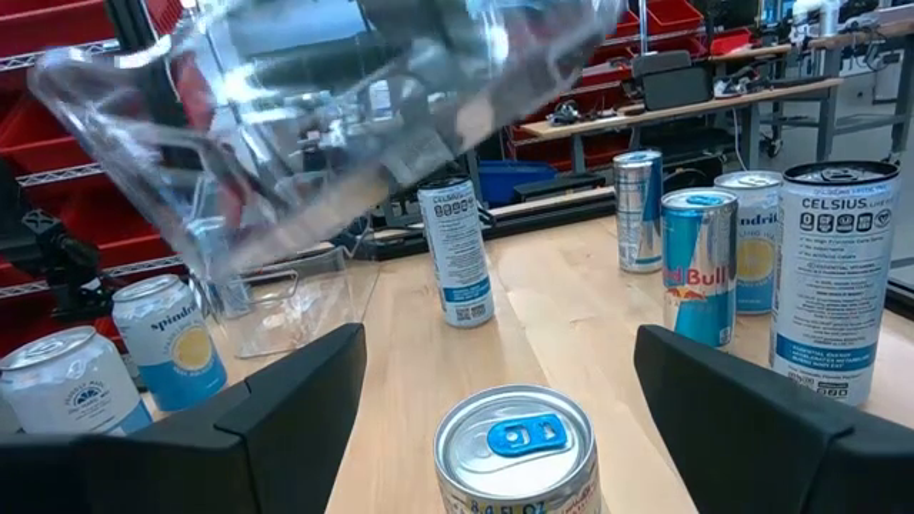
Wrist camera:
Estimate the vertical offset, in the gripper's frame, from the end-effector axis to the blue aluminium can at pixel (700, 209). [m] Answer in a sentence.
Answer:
The gripper's vertical error to the blue aluminium can at pixel (700, 209), expressed in its own frame, is 0.026 m down.
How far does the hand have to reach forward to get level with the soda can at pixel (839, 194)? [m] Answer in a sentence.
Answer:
Projected onto the approach axis, the distance from the fingertips to the soda can at pixel (839, 194) comes to 0.158 m.
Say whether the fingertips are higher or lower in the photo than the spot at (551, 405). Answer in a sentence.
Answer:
The fingertips are higher in the photo.
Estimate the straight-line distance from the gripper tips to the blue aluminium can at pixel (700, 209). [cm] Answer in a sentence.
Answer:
From the end effector fingertips to the blue aluminium can at pixel (700, 209) it is 27.7 cm.
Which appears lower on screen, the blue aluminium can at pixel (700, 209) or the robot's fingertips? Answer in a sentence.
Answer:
In the picture, the robot's fingertips appear lower than the blue aluminium can at pixel (700, 209).
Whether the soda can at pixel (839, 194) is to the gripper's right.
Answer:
yes
